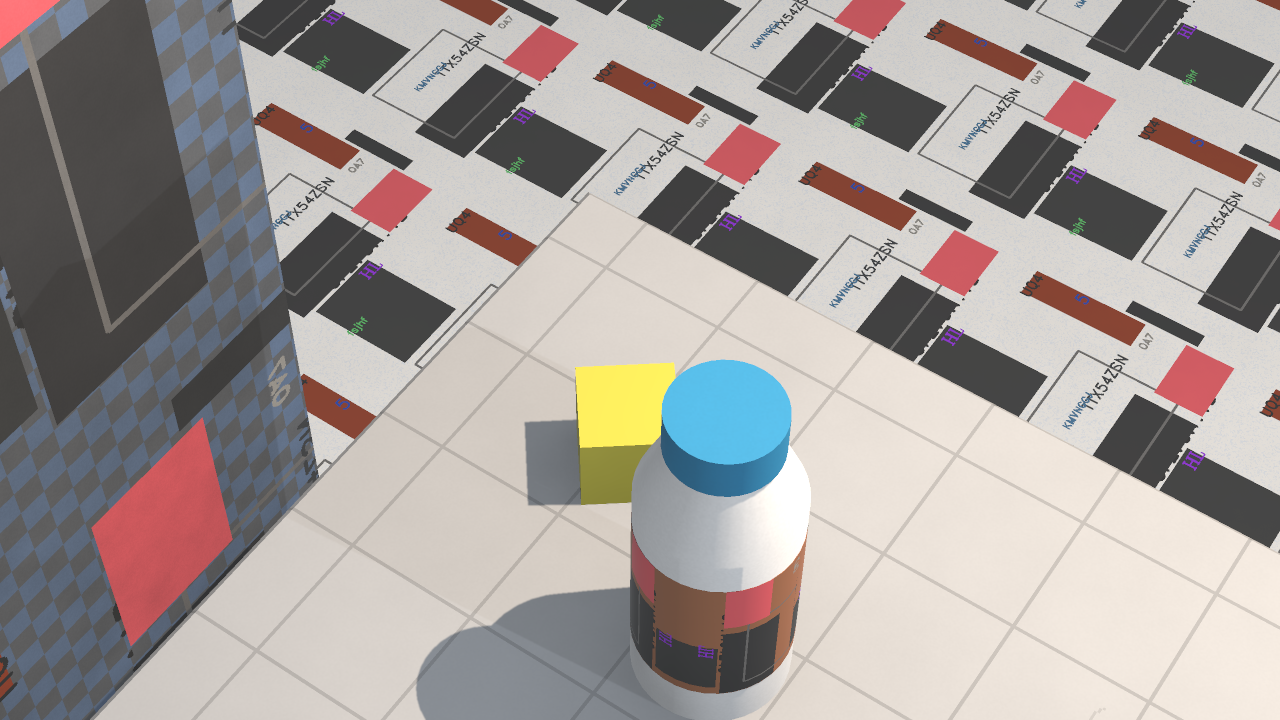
Operator: Straight-line distance, the spot at pixel <373, 235> to the bottle at <717, 544>, in cm?
Robot: ~141.1 cm.
Operator: Let me know whether the bottle at <717, 544> is farther from the camera than 30 cm.
Robot: Yes.
Operator: Determine whether the spot at pixel <550, 493> or the spot at pixel <718, 478> is closer to the camera.
Robot: The spot at pixel <718, 478>.
Operator: How far does the camera sit from the block at <617, 425>, in cm?
Robot: ~61.2 cm.
Operator: Note to self: check how much farther the spot at pixel <1217, 2> is from the camera than the spot at pixel <592, 230>. Give it in cm.
Robot: ~140.0 cm.
Operator: Estimate how far from the lens the spot at pixel <373, 235> is. Give it in cm.
Robot: ~190.8 cm.
Operator: Estimate the camera's range to the spot at pixel <705, 35>. Give it in cm.
Robot: ~205.9 cm.
